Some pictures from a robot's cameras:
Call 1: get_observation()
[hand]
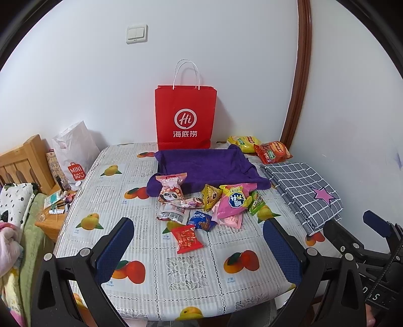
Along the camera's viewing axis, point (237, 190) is 367 mm out.
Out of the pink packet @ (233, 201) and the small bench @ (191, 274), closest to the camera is the small bench.
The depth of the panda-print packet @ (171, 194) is 393 mm.
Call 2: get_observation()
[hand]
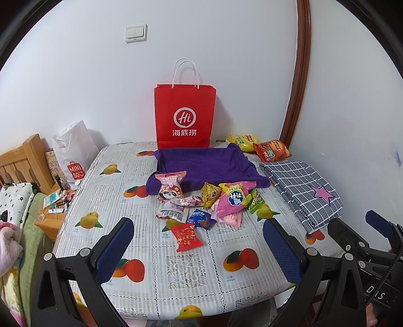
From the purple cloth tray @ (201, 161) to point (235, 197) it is 269 mm.
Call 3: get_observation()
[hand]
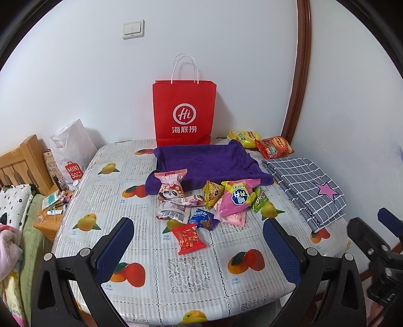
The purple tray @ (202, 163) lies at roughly 548 mm from the camera.
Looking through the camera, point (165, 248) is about 293 mm away.
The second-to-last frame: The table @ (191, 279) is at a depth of 253 mm.
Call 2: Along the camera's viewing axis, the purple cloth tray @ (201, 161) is 595 mm out.
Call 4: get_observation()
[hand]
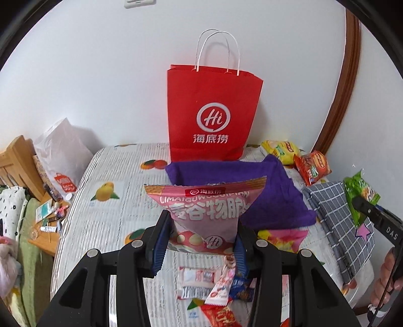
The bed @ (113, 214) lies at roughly 316 mm from the camera.
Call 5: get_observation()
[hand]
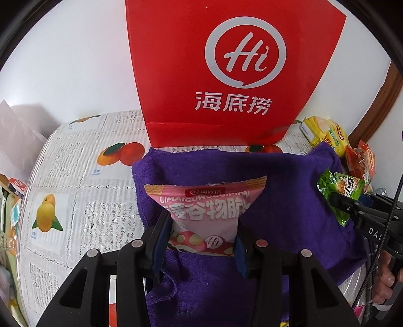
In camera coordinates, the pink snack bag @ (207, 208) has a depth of 86 mm.
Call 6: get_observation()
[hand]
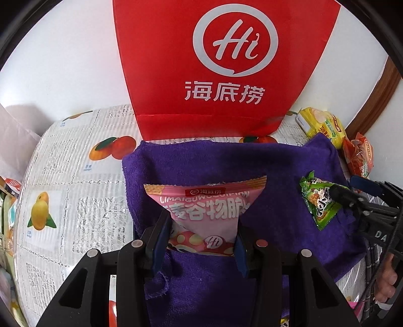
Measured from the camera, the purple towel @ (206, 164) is 186 mm away.
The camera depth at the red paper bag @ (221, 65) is 126 mm.
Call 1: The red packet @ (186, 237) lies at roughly 312 mm from the camera.
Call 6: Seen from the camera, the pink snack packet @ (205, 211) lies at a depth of 86 mm.
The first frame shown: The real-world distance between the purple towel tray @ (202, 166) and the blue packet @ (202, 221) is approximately 256 mm.
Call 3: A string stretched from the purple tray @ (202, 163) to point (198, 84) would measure 283 mm.
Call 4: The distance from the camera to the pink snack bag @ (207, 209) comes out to 85 mm.
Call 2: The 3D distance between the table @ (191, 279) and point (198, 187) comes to 264 mm.
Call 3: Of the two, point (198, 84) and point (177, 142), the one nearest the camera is point (198, 84).
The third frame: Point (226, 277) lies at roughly 246 mm from the camera.
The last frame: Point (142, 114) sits 182 mm from the camera.
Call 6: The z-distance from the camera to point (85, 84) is 202 mm.
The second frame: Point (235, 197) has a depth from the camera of 361 mm.
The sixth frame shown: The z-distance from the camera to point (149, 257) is 67 mm.
